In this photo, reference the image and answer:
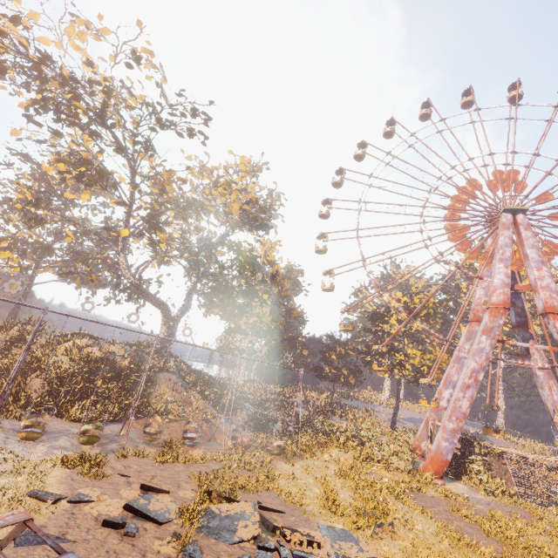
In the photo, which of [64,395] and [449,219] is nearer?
[64,395]

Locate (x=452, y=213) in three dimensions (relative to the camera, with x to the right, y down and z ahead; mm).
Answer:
(20819, -7919, 33562)

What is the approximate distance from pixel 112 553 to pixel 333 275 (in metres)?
32.0

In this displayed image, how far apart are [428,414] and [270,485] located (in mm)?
23946

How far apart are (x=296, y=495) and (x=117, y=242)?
46.4m

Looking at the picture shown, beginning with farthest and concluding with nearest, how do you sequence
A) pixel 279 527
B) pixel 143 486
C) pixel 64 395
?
pixel 64 395
pixel 143 486
pixel 279 527

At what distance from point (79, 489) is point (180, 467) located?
4.98 m

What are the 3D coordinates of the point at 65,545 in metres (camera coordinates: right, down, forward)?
(-5.75, 7.18, 7.52)

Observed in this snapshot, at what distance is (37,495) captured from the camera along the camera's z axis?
30.1ft

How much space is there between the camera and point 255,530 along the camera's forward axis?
9875 millimetres

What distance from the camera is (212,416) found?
78.4ft

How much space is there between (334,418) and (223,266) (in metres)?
28.1

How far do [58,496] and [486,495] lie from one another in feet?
86.4

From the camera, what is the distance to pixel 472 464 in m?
23.5

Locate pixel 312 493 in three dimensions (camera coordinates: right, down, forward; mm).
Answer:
(1774, 11310, 14742)

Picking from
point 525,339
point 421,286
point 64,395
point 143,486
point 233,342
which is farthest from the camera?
point 421,286

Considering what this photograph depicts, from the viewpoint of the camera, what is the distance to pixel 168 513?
390 inches

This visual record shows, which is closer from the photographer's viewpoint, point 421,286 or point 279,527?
point 279,527

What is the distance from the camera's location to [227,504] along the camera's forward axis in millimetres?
11023

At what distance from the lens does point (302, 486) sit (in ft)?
50.1

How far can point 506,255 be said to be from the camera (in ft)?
92.8

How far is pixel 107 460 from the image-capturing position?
1290 centimetres

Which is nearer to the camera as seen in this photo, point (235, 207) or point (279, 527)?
point (279, 527)
